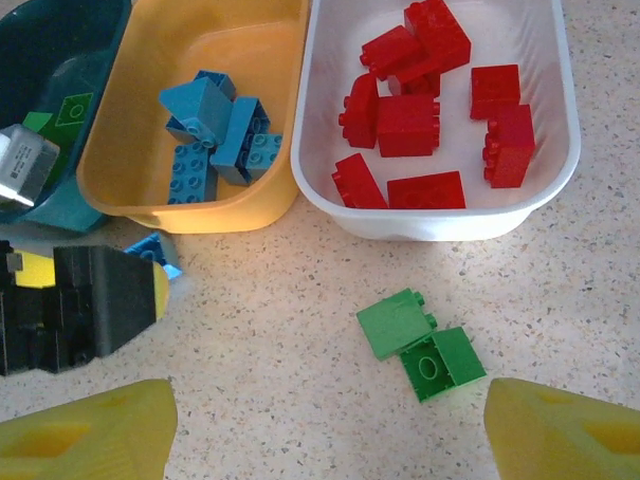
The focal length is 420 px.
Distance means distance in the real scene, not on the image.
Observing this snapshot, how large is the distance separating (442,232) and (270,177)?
11.1 centimetres

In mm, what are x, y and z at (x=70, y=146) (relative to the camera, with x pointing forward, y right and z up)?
(366, -221, 83)

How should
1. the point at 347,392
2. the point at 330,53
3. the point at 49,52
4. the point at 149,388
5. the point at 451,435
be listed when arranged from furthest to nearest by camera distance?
the point at 49,52 → the point at 330,53 → the point at 347,392 → the point at 451,435 → the point at 149,388

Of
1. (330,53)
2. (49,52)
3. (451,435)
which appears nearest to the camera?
(451,435)

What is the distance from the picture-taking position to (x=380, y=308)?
0.855 feet

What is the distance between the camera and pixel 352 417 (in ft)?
0.833

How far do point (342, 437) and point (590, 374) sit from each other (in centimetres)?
14.9

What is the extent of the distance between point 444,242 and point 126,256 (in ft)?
0.656

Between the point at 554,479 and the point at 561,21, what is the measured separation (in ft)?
0.899

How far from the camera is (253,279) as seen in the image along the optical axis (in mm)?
306

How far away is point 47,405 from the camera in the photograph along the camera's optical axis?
12.10 inches

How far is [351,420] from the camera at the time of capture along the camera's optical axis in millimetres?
253

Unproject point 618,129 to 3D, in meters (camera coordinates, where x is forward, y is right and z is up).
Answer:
(0.284, 0.207, 0.077)

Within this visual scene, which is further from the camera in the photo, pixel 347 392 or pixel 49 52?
pixel 49 52

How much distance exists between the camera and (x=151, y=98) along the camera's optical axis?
1.224 ft

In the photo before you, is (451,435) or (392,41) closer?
(451,435)

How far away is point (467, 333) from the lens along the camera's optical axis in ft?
0.843

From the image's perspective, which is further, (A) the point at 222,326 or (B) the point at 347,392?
(A) the point at 222,326

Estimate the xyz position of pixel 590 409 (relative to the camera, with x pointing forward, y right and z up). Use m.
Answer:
(0.072, 0.048, -0.030)

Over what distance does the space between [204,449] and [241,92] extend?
292 millimetres

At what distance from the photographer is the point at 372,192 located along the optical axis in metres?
0.274

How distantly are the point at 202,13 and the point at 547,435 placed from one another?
1.428 feet

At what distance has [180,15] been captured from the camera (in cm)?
38.8
